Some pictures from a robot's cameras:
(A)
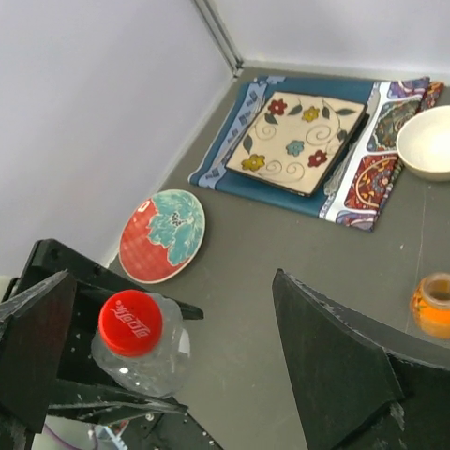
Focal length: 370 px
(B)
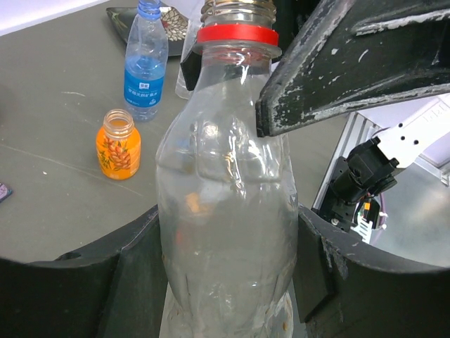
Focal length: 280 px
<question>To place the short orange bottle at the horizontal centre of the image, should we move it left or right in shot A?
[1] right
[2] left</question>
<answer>[2] left</answer>
